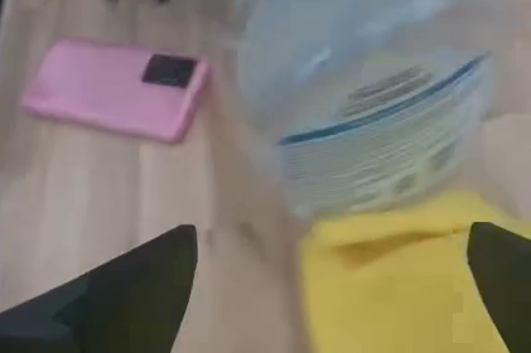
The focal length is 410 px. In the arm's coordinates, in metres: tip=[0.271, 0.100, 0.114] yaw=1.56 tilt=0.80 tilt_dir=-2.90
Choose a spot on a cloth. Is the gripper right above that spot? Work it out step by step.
Cloth: at (405, 334)
Going straight down, the gripper lands at: (365, 285)
Gap right in the picture ≈ 0.017 m
Gap up in the picture ≈ -0.022 m
Picture right, in the arm's axes = (cos(yaw), sin(yaw)) = (cos(1.56), sin(1.56)) = (0.011, 1.000)
Picture up, in the arm's axes = (-sin(yaw), cos(yaw)) = (-1.000, 0.011)
Move = gap right * picture right + gap up * picture up = 0.017 * (0.011, 1.000) + (-0.022) * (-1.000, 0.011) = (0.022, 0.017) m
Goal = tip + move = (0.271, 0.100) + (0.022, 0.017) = (0.293, 0.117) m
Length of the move = sqrt(0.022^2 + 0.017^2) = 0.028 m
Lined up (within 0.02 m)? 0.028 >= 0.02, so no
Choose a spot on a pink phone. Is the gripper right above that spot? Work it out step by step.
Pink phone: at (119, 88)
Going straight down, the gripper lands at: (365, 285)
Gap right in the picture ≈ -0.179 m
Gap up in the picture ≈ 0.153 m
Picture right, in the arm's axes = (cos(yaw), sin(yaw)) = (cos(1.56), sin(1.56)) = (0.011, 1.000)
Picture up, in the arm's axes = (-sin(yaw), cos(yaw)) = (-1.000, 0.011)
Move = gap right * picture right + gap up * picture up = -0.179 * (0.011, 1.000) + 0.153 * (-1.000, 0.011) = (-0.155, -0.177) m
Goal = tip + move = (0.271, 0.100) + (-0.155, -0.177) = (0.116, -0.077) m
Length of the move = sqrt((-0.155)^2 + (-0.177)^2) = 0.235 m
Lined up (within 0.02 m)? 0.235 >= 0.02, so no
